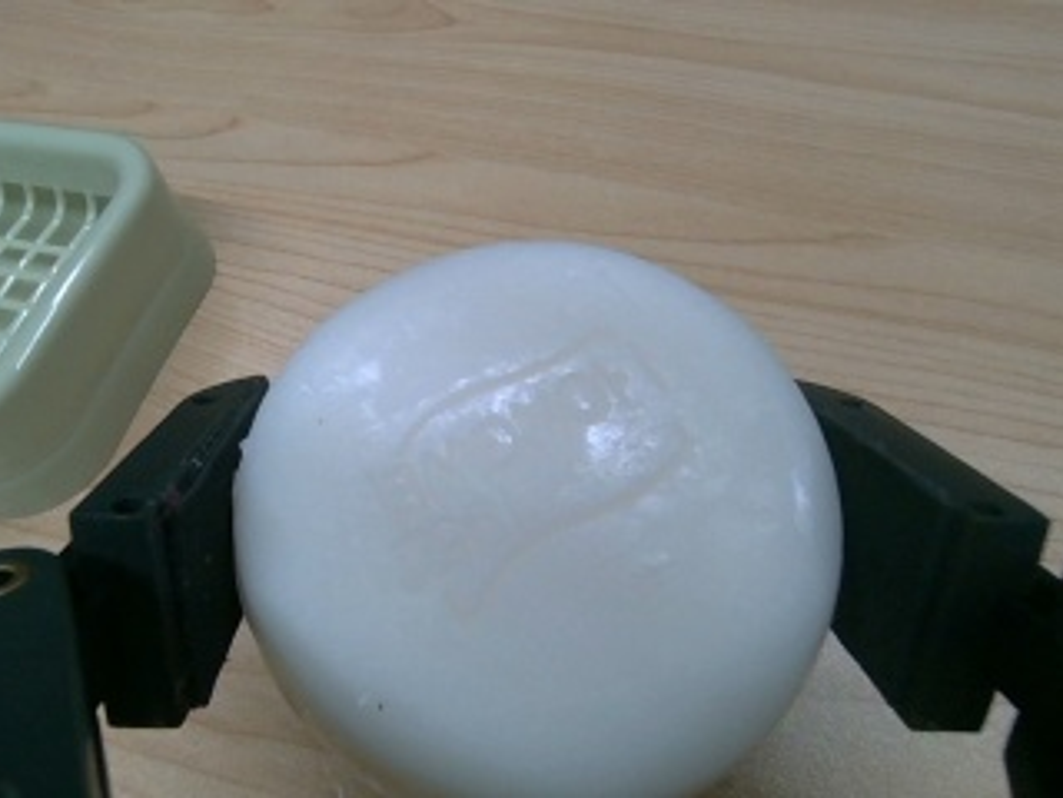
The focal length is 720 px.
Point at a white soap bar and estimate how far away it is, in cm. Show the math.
Pixel: (539, 530)
Edges: (237, 520), (838, 520)
Size in the image = 838 - 237 = 601 px
Actual size ~ 6.2 cm
Depth = focal length * actual size / size in the image = 720 * 6.2 / 601 = 7.4 cm
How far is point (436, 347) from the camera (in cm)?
7.7
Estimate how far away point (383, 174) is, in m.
0.20
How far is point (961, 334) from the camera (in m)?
0.15
